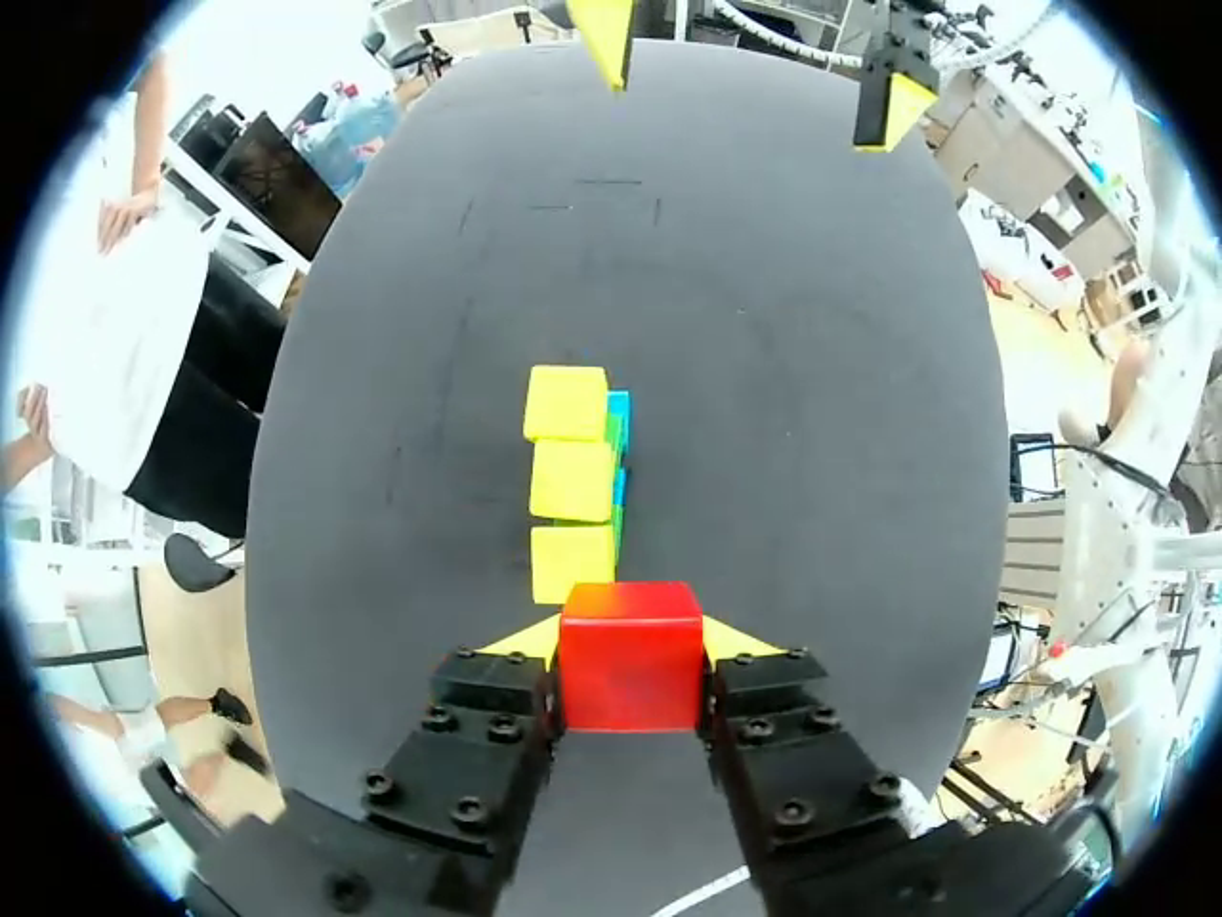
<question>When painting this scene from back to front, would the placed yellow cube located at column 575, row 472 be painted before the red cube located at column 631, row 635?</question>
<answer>yes</answer>
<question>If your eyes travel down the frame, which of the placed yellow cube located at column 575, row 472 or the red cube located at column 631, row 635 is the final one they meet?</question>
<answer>the red cube</answer>
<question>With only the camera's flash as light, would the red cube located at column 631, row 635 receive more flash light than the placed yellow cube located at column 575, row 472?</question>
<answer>yes</answer>
